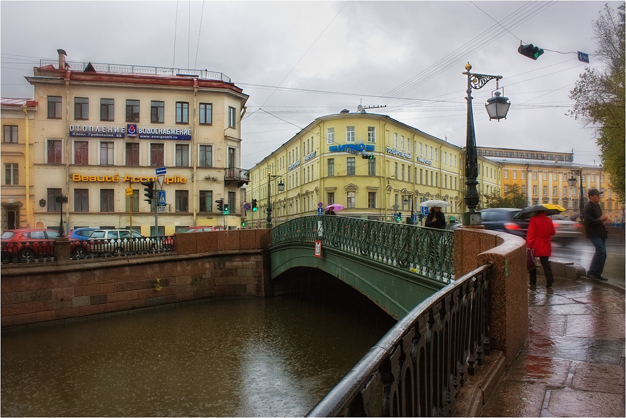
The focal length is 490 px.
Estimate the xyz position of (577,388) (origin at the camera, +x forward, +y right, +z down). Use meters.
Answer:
(3.59, 1.94, 1.32)

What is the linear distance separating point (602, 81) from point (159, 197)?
21.9 meters

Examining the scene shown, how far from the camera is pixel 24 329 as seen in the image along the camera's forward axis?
50.2 feet

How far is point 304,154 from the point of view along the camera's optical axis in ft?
169

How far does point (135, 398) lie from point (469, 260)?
7520 mm

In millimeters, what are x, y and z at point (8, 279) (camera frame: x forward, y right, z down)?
(15492, -9635, 2227)

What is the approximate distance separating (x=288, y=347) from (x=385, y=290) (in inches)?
194

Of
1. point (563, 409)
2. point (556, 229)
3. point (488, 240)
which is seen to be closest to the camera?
point (563, 409)

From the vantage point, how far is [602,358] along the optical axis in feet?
14.3

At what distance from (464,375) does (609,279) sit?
23.8 feet

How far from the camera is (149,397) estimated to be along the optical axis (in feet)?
32.8

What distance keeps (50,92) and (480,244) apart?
32.1 metres

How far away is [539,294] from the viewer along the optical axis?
302 inches

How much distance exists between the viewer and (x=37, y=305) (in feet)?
52.1

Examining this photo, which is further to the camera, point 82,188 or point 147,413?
point 82,188

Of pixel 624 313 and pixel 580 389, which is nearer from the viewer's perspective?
pixel 580 389

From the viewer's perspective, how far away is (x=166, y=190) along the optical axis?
32469 millimetres

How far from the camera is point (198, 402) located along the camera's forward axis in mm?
9641

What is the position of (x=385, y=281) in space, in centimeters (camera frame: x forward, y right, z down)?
(927, 138, 137)

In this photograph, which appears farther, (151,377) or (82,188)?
(82,188)

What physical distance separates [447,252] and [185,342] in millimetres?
9554

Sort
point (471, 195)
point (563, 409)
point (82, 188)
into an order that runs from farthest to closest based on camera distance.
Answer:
point (82, 188) → point (471, 195) → point (563, 409)

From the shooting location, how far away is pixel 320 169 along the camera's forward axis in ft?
153
